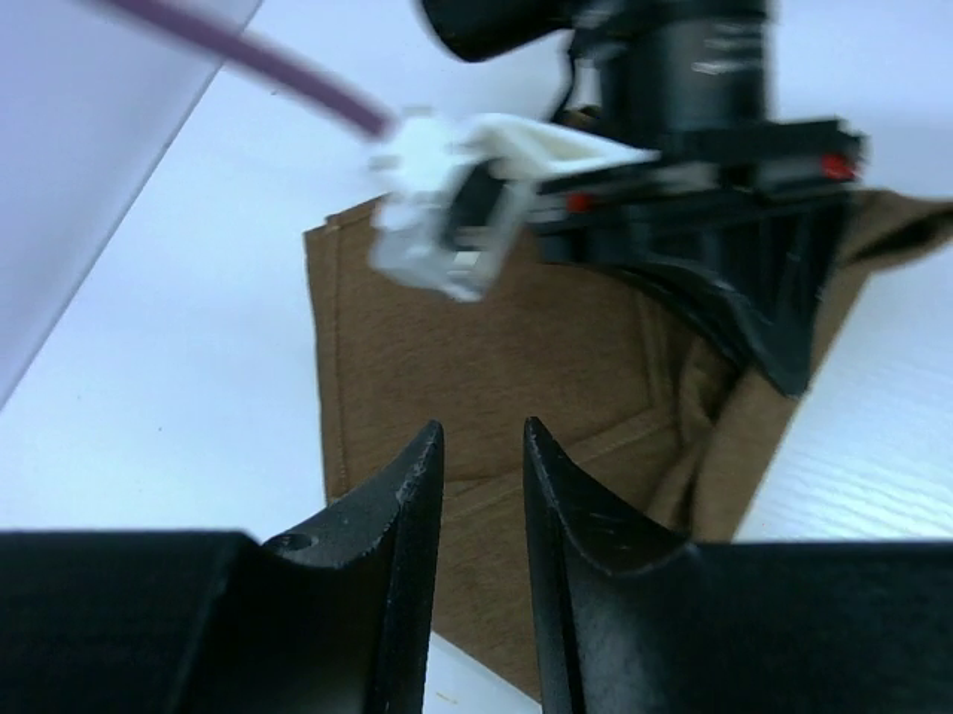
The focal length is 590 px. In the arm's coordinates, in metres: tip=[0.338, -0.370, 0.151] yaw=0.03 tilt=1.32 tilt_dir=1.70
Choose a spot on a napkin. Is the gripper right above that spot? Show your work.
Napkin: pixel (493, 342)
Where the gripper would land: (586, 514)
Gap right in the image: about -0.041 m
Gap up in the image: about 0.090 m
Image right, in the arm's axes = (cos(yaw), sin(yaw)) = (cos(0.03), sin(0.03)) = (1.000, 0.030)
Image up, in the arm's axes = (-sin(yaw), cos(yaw)) = (-0.030, 1.000)
Move = gap right * image right + gap up * image up = -0.041 * (1.000, 0.030) + 0.090 * (-0.030, 1.000) = (-0.044, 0.089) m
Goal = tip + move = (0.338, -0.370) + (-0.044, 0.089) = (0.294, -0.281) m
Distance to move = sqrt((-0.044)^2 + 0.089^2) = 0.099 m
Lined up (within 0.02 m)? 0.099 >= 0.02, so no
